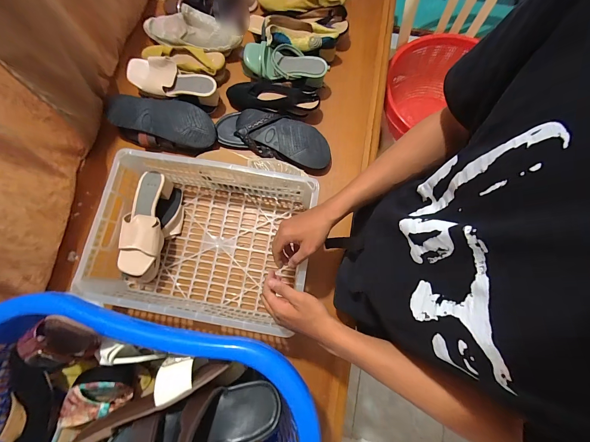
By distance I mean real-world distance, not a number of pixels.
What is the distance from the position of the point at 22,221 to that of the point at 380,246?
0.661 metres

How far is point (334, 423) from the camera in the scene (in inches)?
23.40

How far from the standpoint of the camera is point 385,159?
44.6 cm

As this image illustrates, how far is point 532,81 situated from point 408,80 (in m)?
1.022

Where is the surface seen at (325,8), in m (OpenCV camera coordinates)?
(0.084, -0.578, 0.739)

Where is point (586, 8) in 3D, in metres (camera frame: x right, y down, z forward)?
(0.195, -0.143, 0.182)

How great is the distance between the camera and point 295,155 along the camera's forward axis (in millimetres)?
693

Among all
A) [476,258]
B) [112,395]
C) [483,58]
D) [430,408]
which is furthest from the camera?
[112,395]

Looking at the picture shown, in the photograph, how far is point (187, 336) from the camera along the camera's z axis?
0.434 metres

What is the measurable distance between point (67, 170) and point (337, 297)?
2.260ft

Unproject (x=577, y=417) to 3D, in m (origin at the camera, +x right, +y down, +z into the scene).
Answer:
(0.177, 0.123, 0.170)

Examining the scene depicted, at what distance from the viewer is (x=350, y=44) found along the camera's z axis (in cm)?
80.2

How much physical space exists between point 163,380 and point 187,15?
0.830 metres

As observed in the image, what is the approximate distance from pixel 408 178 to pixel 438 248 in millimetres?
196

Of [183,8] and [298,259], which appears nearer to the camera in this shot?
[298,259]

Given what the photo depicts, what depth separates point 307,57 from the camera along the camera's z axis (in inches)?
27.20

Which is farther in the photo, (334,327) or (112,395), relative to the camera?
(112,395)

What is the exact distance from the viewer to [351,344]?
40.4 centimetres

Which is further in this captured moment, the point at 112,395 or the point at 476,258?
the point at 112,395

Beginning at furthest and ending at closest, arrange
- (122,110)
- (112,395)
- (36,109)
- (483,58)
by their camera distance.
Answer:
(122,110)
(36,109)
(112,395)
(483,58)

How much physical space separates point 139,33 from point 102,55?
0.129 meters

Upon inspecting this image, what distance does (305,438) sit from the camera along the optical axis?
0.401 meters

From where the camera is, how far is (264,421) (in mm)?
414
